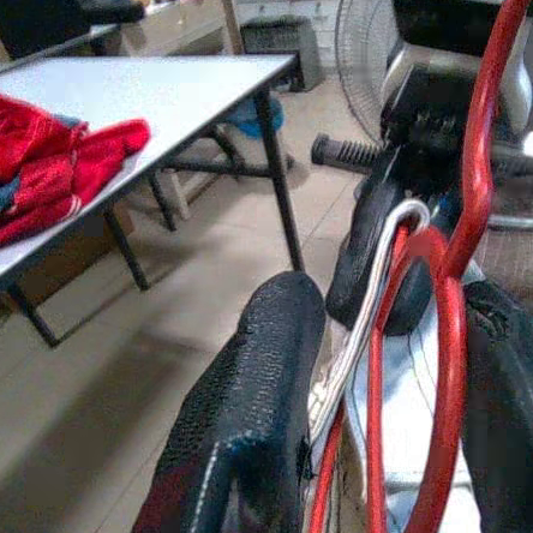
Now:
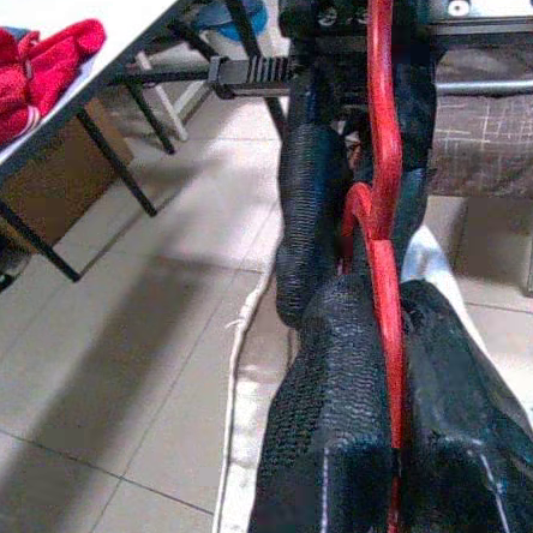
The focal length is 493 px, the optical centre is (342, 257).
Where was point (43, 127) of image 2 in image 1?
[83, 217]
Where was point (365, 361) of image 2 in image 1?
on the gripper
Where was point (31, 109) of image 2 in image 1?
[75, 198]
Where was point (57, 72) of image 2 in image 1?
[103, 166]
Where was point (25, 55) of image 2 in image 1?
[74, 145]
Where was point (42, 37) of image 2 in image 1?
[91, 129]
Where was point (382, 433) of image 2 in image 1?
on the gripper
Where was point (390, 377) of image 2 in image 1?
on the gripper
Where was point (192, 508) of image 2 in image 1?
out of view
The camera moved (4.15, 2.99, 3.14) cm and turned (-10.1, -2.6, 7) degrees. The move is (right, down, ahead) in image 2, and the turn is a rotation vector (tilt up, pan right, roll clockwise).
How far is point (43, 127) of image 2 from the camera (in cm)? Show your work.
Match in image 1: (83, 217)
Lens distortion: small
With the camera's turn undone = (83, 217) rotated by (10.1, 2.6, -7) degrees = (97, 161)
Parallax in x = 97 - 43 = 54 px
Pixels from centre = 97 - 342 = -245 px
Depth = (focal length * move right - pixels from centre * move ahead) / parallax = (493 * 4.15 - (-245) * 3.14) / 54 = (2045.95 - (-769.3)) / 54 = 2815.25 / 54 = 52.1 cm
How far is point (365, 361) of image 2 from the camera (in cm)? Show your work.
Match in image 1: it moves with the camera, so can't triangulate
Depth by eye ≈ 6.5 cm
